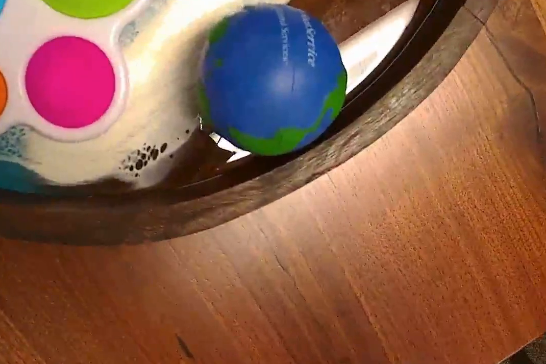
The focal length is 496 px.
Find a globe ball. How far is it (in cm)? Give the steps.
Pixel: (272, 79)
Endpoints: (269, 155), (279, 5)
Apparent span = √((279 − 269)² + (155 − 5)²) = 150 px
Physical span ≈ 6.0 cm
Depth = focal length × physical span ÷ apparent span = 496 × 6.0 ÷ 150 = 19.8 cm
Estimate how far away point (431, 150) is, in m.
0.279
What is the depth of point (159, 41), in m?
0.240
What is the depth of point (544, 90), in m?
0.276
